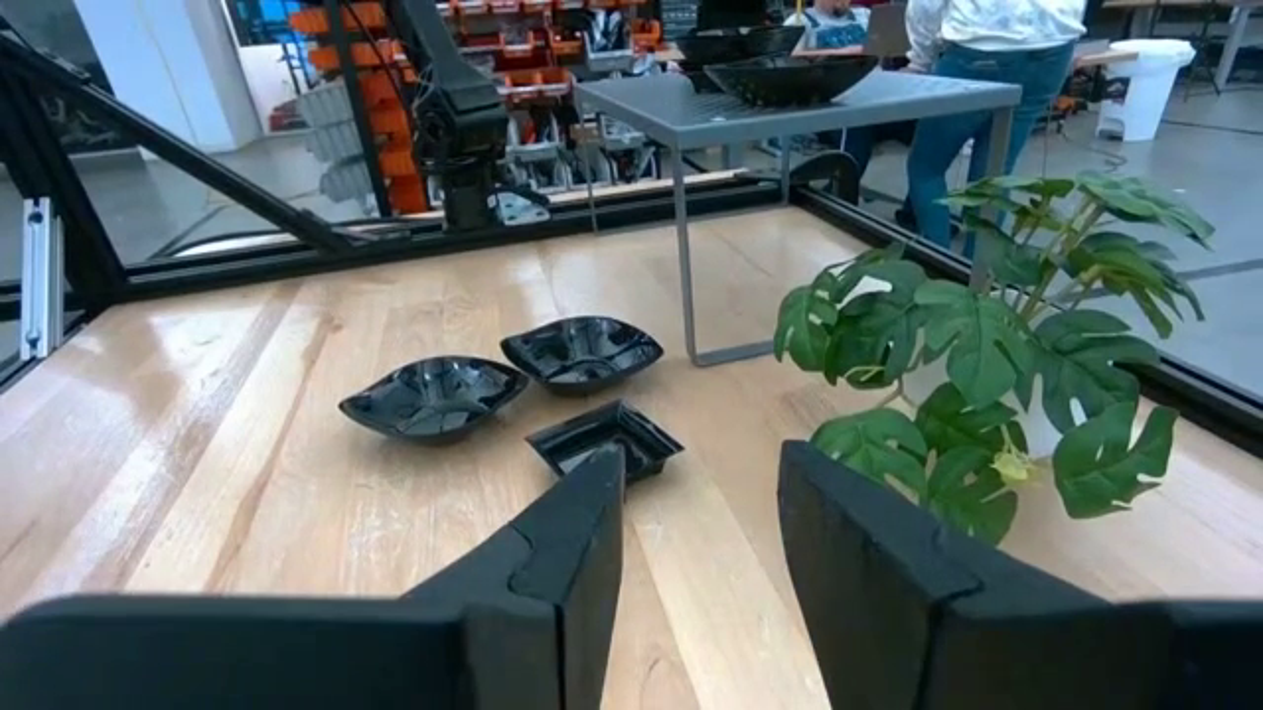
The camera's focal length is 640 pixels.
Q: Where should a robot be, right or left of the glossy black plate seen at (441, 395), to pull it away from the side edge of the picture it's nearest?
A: right
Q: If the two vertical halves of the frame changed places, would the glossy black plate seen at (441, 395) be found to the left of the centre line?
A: no
